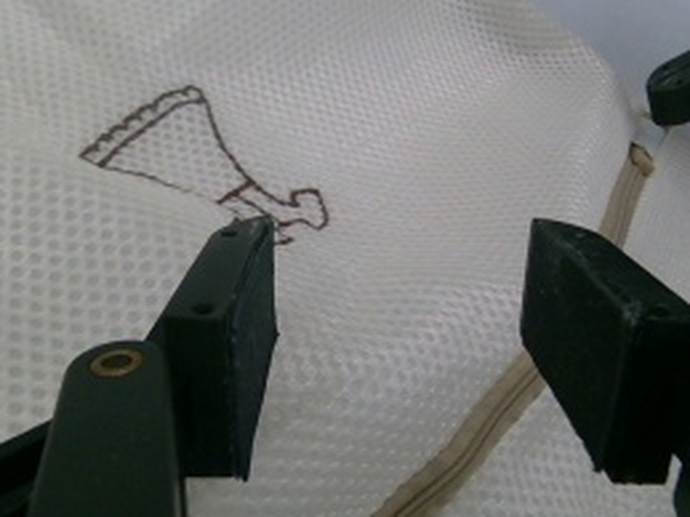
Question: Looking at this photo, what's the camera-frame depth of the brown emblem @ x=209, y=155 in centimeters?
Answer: The brown emblem @ x=209, y=155 is at a depth of 19.6 cm.

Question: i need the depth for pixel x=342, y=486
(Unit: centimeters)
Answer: The z-distance from the camera to pixel x=342, y=486 is 14.7 cm.

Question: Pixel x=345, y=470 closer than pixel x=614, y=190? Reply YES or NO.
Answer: YES

